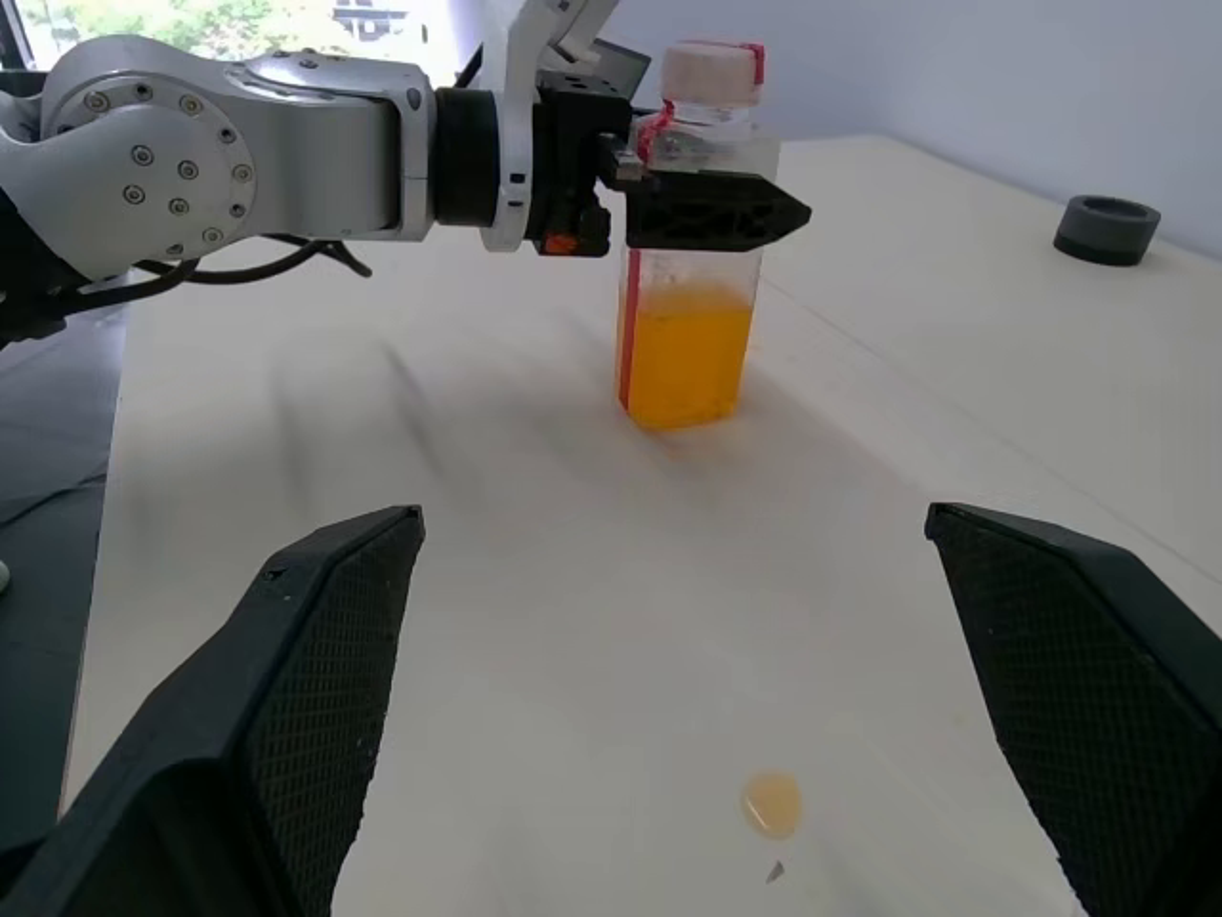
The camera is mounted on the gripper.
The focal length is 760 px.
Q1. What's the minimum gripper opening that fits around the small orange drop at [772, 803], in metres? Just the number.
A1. 0.015

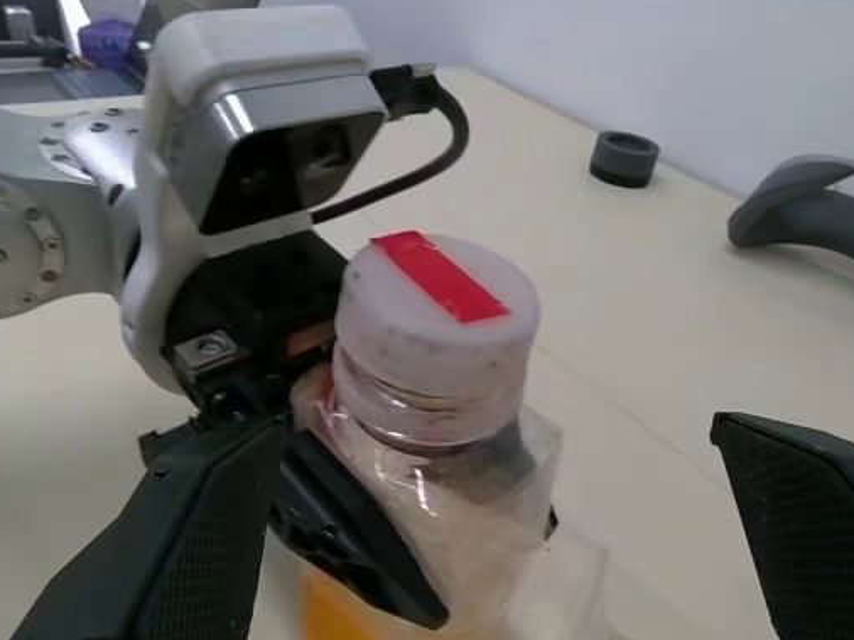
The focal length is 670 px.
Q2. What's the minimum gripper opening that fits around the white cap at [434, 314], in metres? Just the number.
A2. 0.035

